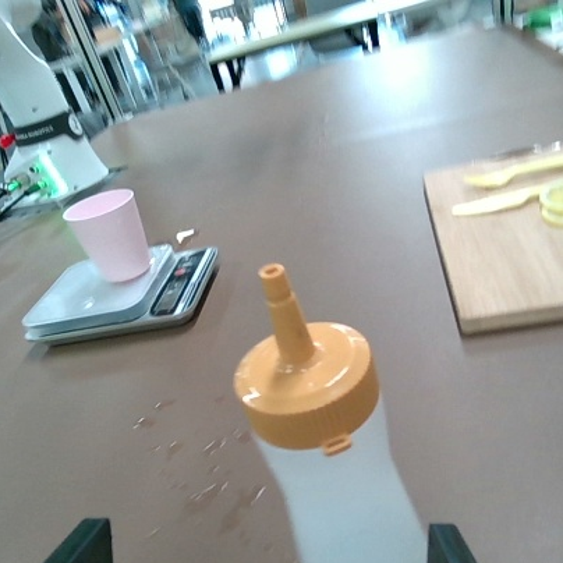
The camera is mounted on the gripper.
(1) If the bottle at (308, 389) gets picked up only if it is not farther from the camera than the pink cup, does the bottle at (308, 389) get picked up?
A) no
B) yes
Solution: B
(2) If the image is revealed gradually from the bottom up, which of the bottle at (308, 389) or the pink cup appears first?
A) the pink cup
B) the bottle
Solution: B
(3) A laser rangefinder at the camera fires one pulse that strikes both the bottle at (308, 389) and the pink cup. Does the reflection off the bottle at (308, 389) come back earlier?
A) yes
B) no
Solution: A
(4) Which direction would be a mistaken instruction for sliding from the pink cup over to the bottle at (308, 389) in this image, left or right?
A) left
B) right
Solution: A
(5) If the bottle at (308, 389) were pulled directly toward the pink cup, would it move to the right or left in the image?
A) left
B) right
Solution: A
